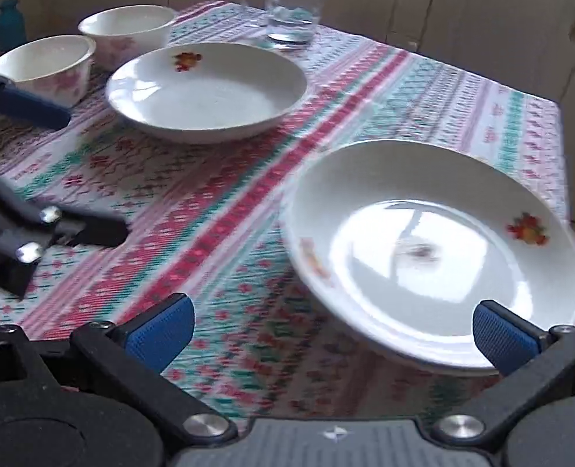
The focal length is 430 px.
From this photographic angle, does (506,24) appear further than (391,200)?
Yes

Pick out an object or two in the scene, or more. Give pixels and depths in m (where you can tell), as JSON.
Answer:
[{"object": "single white plate", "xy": [206, 91], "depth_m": 0.408}, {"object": "glass mug", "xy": [294, 4]}]

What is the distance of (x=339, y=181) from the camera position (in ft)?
0.91

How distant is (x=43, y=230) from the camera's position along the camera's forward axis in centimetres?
14.9

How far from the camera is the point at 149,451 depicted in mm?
53

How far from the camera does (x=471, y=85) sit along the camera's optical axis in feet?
1.57

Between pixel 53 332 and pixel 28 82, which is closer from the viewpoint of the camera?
pixel 53 332

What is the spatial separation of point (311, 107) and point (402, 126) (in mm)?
89

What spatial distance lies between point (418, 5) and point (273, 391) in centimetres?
99.4

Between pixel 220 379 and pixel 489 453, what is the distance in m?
0.17

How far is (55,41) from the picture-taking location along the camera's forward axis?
378 mm

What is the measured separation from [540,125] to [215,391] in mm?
434

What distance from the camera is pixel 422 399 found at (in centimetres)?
19.9

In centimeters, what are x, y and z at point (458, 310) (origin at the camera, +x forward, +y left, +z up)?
(23.1, -9.7, -4.6)

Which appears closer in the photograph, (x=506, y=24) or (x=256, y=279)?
(x=256, y=279)

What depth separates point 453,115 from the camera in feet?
1.37

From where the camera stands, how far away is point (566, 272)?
0.22 m

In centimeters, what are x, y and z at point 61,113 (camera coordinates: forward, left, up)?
(24.4, 14.7, 7.3)
